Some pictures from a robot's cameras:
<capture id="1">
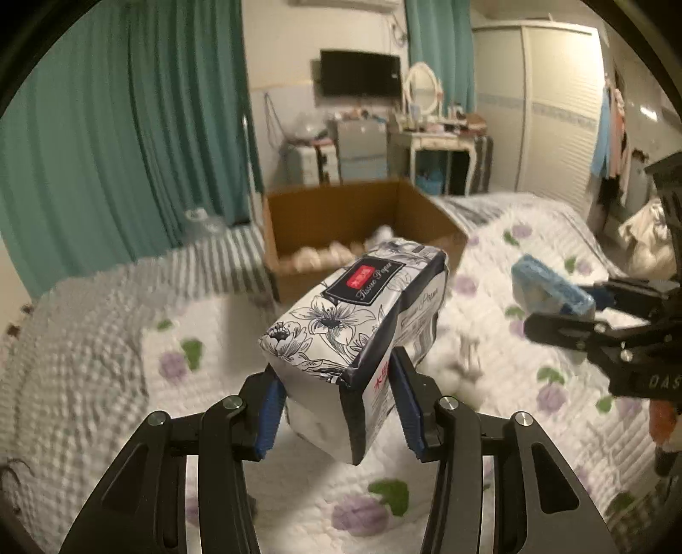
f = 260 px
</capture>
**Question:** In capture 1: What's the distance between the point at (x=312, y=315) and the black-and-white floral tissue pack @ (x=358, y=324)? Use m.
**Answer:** 0.018 meters.

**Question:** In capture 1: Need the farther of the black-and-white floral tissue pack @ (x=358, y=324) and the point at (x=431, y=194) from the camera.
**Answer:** The point at (x=431, y=194).

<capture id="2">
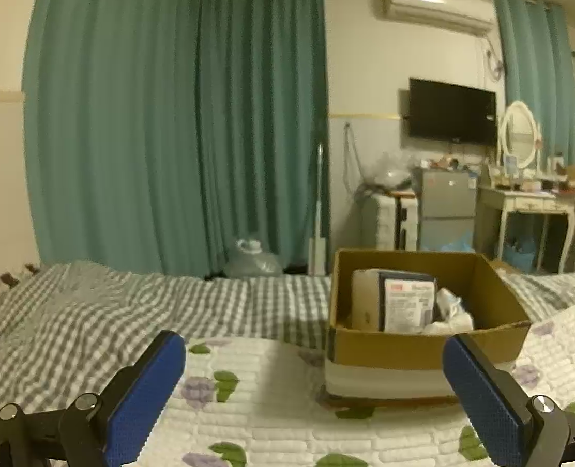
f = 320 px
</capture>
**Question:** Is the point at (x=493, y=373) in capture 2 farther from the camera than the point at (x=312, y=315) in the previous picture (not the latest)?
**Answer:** No.

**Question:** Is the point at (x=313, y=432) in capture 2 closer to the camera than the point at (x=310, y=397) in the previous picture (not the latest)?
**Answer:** No.

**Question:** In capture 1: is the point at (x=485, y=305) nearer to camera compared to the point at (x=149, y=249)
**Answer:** Yes.

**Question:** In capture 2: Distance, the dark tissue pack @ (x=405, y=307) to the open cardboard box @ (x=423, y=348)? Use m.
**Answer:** 0.087 meters.

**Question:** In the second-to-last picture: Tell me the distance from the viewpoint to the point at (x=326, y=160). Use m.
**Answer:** 1.611 meters.

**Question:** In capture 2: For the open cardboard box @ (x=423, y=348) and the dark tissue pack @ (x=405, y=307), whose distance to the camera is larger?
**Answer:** The dark tissue pack.

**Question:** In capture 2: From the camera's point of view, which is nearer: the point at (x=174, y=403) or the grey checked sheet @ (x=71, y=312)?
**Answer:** The point at (x=174, y=403).

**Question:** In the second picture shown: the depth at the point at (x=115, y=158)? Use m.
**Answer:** 1.135 meters.

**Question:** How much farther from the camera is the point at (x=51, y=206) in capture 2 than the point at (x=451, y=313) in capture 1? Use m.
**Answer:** 0.452 meters.

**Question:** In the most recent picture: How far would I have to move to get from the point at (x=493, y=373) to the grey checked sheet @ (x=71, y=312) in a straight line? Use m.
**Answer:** 0.481 meters.

